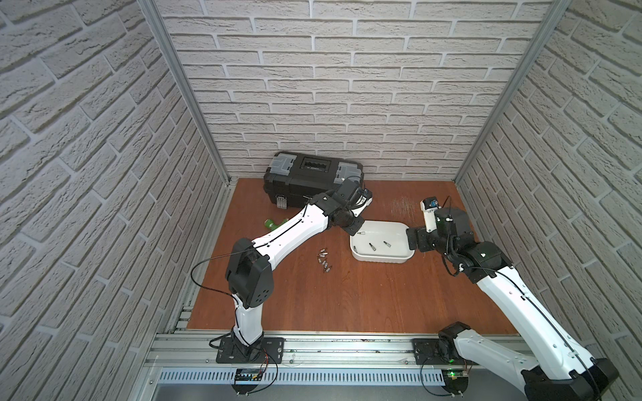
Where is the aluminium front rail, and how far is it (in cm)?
(322, 360), 74.1 cm
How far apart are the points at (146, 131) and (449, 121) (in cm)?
109.6
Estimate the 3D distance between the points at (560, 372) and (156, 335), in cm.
102.1
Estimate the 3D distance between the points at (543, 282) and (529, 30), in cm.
79.7
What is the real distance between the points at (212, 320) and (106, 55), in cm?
79.7
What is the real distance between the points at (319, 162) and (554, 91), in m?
0.803
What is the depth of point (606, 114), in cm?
58.4
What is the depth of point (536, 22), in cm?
74.7
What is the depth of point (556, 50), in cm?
72.4
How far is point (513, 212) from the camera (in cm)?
88.5
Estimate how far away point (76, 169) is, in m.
0.515
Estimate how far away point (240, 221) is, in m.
1.068
